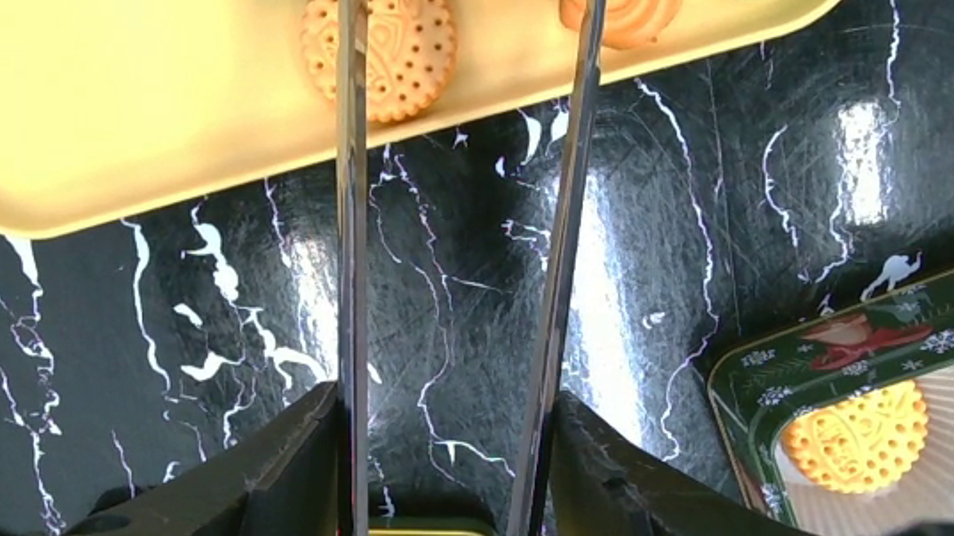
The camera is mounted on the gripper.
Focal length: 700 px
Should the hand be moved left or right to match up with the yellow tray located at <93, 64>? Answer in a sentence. To bring the tool in line with the yellow tray located at <93, 64>, nudge it left.
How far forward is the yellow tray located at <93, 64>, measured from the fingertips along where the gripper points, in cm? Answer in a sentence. The forward distance from the fingertips along the approach axis to the yellow tray located at <93, 64> is 12.6 centimetres.
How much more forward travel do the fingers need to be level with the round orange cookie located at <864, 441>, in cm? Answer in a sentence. For the fingertips to be even with the round orange cookie located at <864, 441>, the arm must advance 3.8 centimetres.
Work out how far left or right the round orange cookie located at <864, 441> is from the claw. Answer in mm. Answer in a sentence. The arm's lateral step to align the jaws with the round orange cookie located at <864, 441> is 139 millimetres right.
